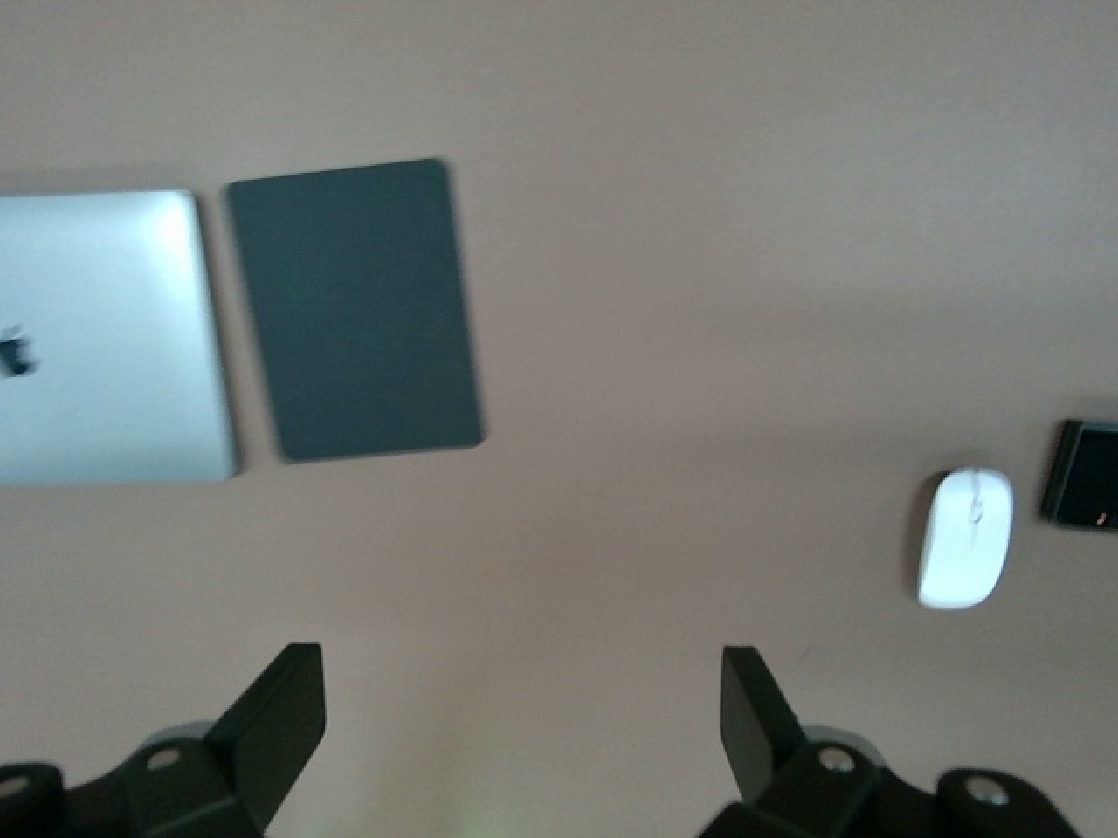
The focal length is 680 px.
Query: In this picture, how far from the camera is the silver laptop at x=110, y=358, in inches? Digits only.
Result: 19.4
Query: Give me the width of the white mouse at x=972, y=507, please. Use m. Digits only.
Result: 0.061
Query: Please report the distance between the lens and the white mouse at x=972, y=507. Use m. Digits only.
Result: 0.500
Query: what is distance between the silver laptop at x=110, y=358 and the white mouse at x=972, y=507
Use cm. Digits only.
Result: 64.6
